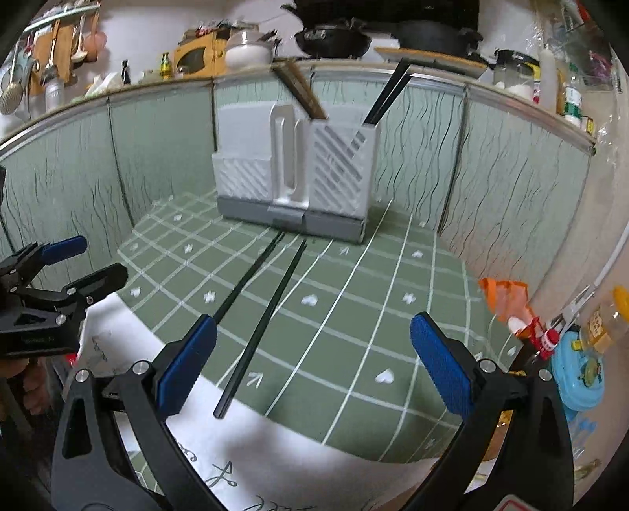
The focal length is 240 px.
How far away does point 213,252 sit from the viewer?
1.025ft

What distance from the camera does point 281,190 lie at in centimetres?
34.0

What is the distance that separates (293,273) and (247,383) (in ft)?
0.47

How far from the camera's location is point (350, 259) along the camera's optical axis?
1.019 ft

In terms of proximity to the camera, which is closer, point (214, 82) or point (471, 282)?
point (471, 282)

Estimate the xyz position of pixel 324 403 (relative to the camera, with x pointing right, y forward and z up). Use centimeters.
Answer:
(0.9, 16.1, -11.9)

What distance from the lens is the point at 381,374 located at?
0.18m

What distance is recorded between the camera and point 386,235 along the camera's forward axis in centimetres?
36.5

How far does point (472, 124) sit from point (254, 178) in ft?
1.81

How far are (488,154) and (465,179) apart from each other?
3.91 inches

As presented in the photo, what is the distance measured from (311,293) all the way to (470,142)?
57.1 cm

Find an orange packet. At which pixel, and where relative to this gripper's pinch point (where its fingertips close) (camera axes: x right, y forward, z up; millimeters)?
(507,295), offset (554, 382, -89)

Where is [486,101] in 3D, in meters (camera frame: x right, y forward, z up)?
(0.438, 0.399, 0.377)

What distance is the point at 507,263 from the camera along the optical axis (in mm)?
571

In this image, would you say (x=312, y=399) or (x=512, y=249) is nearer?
(x=312, y=399)

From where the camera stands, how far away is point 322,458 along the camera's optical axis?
124mm

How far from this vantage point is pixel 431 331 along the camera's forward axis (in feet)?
0.30

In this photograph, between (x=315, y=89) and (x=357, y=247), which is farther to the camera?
(x=315, y=89)

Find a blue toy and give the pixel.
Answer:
[578,381]
